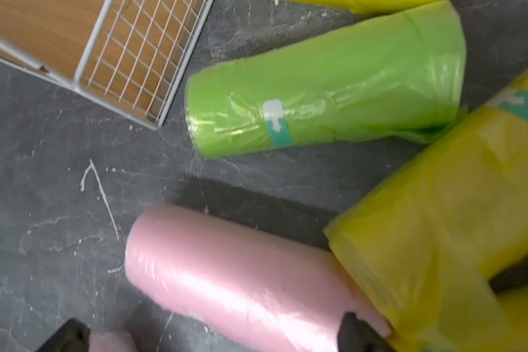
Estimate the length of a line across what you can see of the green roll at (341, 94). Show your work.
Real size: about 13.0 cm
Opposite edges: (190, 132), (464, 64)
Size in the image = sqrt((464 - 190)^2 + (132 - 64)^2) = 282 px
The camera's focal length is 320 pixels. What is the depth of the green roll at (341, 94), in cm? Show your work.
Distance from the camera = focal length * real size / size in the image = 320 * 13.0 / 282 = 14.8 cm
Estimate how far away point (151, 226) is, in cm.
18.4
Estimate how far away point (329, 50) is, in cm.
15.6
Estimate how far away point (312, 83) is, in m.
0.15
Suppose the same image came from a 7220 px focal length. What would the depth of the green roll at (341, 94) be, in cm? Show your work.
Distance from the camera = focal length * real size / size in the image = 7220 * 13.0 / 282 = 332.8 cm
